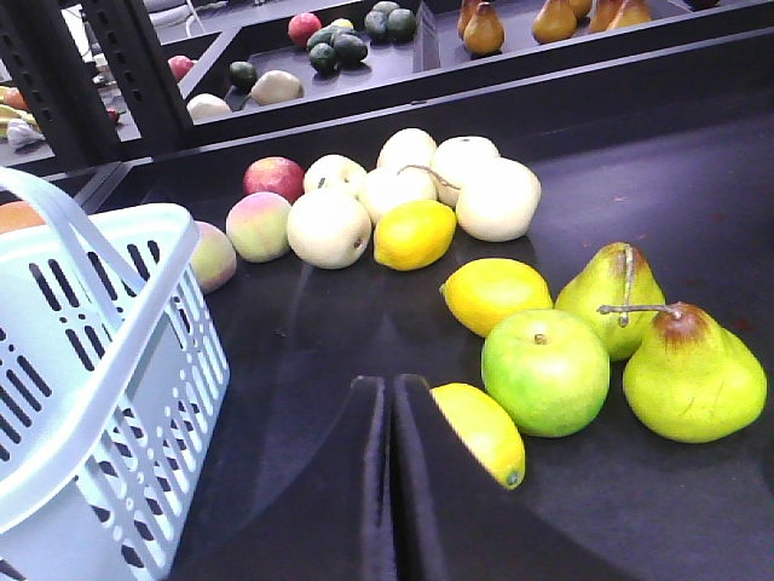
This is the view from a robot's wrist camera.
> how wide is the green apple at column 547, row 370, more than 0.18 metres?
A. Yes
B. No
B
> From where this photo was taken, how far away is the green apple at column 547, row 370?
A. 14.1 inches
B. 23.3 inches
A
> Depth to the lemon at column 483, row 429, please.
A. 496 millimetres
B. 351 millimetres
B
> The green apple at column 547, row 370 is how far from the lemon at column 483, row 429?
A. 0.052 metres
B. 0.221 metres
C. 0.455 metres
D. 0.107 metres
A
